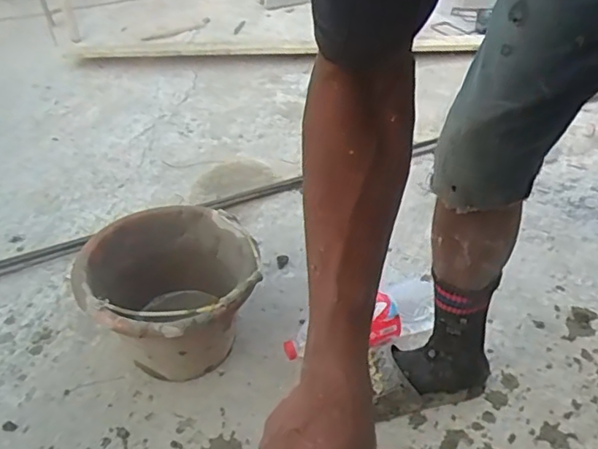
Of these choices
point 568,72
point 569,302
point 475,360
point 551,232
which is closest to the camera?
point 568,72

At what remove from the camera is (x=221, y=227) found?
927mm

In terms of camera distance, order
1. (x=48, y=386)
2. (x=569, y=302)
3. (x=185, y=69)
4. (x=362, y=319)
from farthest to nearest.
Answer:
(x=185, y=69) > (x=569, y=302) > (x=48, y=386) > (x=362, y=319)

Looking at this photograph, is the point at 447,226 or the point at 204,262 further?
the point at 204,262

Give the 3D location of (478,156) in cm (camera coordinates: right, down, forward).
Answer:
(18.8, -7.1, 59.4)

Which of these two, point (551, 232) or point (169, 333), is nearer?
point (169, 333)

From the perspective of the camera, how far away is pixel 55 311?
42.97 inches

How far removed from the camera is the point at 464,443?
84.0cm

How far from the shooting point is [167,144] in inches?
62.91

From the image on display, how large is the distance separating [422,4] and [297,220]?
94.6 cm

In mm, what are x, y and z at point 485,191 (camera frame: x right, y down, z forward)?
(203, -35, 617)

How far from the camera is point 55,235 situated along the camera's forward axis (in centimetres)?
130.5

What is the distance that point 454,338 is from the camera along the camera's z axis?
2.655ft

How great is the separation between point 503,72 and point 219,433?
25.56 inches

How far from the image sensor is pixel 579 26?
501 mm

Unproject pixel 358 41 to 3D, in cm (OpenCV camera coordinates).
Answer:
(3.6, -11.0, 33.4)

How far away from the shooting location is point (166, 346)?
2.767 feet

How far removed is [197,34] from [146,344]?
1.792 m

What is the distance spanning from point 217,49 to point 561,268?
1525mm

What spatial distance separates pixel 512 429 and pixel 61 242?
3.365ft

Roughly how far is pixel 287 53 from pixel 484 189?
4.900ft

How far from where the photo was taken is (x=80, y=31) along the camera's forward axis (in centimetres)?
239.4

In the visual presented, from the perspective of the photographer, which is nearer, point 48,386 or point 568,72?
point 568,72
